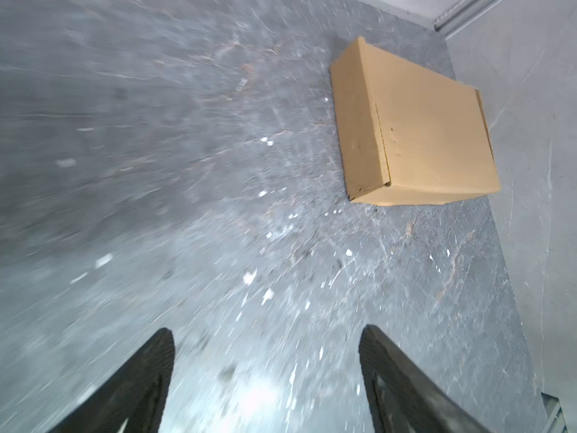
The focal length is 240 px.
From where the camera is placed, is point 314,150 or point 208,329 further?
point 314,150

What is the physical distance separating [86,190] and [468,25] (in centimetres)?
72.3

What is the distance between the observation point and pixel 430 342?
344 millimetres

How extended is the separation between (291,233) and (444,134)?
25.1cm

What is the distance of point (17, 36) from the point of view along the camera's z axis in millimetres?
147

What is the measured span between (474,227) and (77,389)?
0.557 m

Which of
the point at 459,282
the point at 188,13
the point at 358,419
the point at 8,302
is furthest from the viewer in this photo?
the point at 459,282

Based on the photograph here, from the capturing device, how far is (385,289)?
1.024 ft

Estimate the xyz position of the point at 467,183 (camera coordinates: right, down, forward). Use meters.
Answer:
(0.241, -0.044, 0.352)

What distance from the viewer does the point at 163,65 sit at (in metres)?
0.200

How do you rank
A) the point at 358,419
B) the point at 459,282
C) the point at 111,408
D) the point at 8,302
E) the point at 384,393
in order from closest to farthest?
the point at 111,408 → the point at 384,393 → the point at 8,302 → the point at 358,419 → the point at 459,282

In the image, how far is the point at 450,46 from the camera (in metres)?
0.549

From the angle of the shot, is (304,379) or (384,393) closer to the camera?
(384,393)

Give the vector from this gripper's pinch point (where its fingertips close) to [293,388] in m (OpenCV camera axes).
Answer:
(0.013, 0.099, 0.133)

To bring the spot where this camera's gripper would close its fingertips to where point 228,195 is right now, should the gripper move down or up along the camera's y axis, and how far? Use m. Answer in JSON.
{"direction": "up", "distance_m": 0.065}

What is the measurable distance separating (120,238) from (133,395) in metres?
0.133

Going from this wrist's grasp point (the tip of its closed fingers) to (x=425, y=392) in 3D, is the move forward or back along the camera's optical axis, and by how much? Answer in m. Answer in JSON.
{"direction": "back", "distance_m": 0.028}

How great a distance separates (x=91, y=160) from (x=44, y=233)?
2.13 inches

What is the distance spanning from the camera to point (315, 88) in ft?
0.971

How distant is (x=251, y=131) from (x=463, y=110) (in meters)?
0.338

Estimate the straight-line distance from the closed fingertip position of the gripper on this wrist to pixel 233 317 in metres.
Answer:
0.122

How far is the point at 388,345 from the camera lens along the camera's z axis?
0.085 meters

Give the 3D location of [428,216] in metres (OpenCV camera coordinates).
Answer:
(0.209, -0.001, 0.387)

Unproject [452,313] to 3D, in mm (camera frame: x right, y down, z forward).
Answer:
(234, 129, 380)

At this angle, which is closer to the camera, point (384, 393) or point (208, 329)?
point (384, 393)

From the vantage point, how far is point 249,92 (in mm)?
243

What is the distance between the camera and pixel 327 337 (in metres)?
0.256
